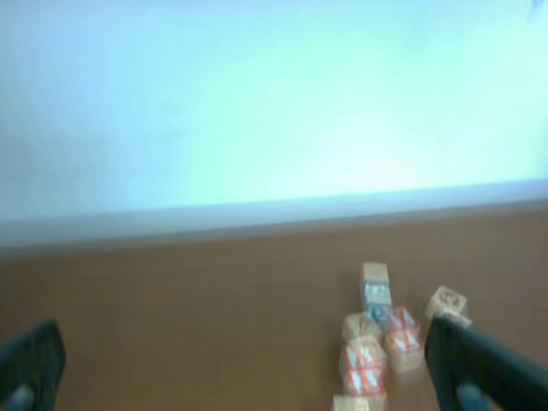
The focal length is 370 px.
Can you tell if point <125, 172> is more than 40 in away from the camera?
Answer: Nope
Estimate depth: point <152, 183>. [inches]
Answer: The camera is 23.9 in from point <152, 183>.
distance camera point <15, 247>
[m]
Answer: It's roughly 0.525 m from the lens.
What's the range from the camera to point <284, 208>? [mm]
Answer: Estimated at 627 mm.
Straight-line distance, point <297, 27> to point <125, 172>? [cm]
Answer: Estimated: 34.2 cm.
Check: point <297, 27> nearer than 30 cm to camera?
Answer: Nope
